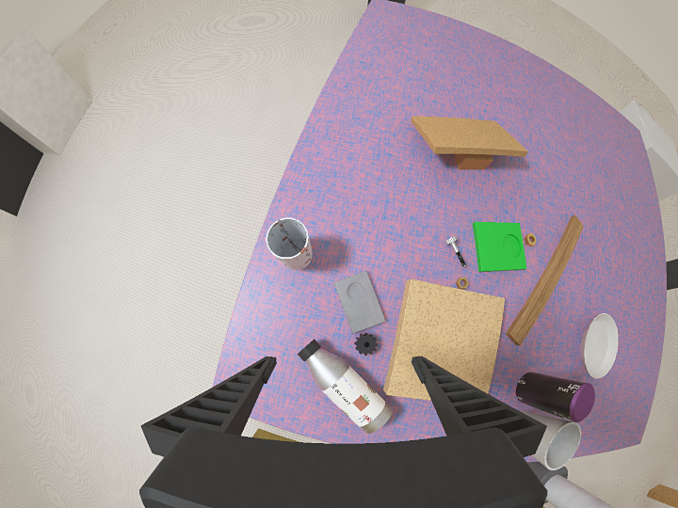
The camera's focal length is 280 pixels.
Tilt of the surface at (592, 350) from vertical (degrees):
90
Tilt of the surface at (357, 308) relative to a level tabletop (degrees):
0
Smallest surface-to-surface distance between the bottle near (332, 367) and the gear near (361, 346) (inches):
0.8
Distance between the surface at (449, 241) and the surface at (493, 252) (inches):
3.2
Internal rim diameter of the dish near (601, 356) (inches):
4.8
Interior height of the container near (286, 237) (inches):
3.1
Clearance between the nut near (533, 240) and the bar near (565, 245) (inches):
1.9
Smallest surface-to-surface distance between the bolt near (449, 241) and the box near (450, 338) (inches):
1.4
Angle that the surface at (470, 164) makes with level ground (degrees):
88
